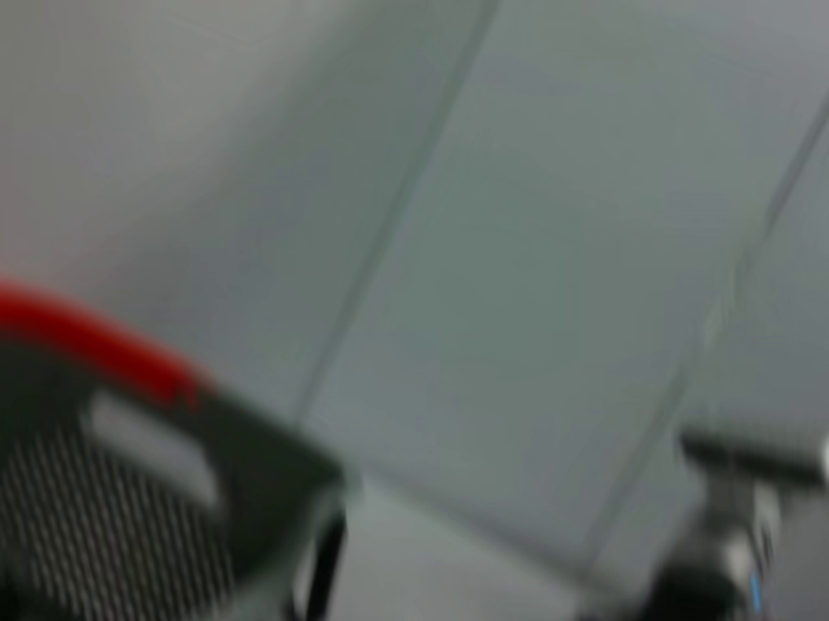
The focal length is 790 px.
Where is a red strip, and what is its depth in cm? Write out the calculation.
Position in the image: (42, 320)
Edge pixels: (89, 364), (108, 324)
Span in pixels = √((108 − 89)² + (364 − 324)²) = 44 px
Physical span ≈ 2.4 cm
Distance = focal length × physical span ÷ span in pixels = 790 × 2.4 ÷ 44 = 43.1 cm
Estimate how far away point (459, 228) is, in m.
0.923
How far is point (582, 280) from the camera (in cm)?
88.6
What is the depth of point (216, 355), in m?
0.739
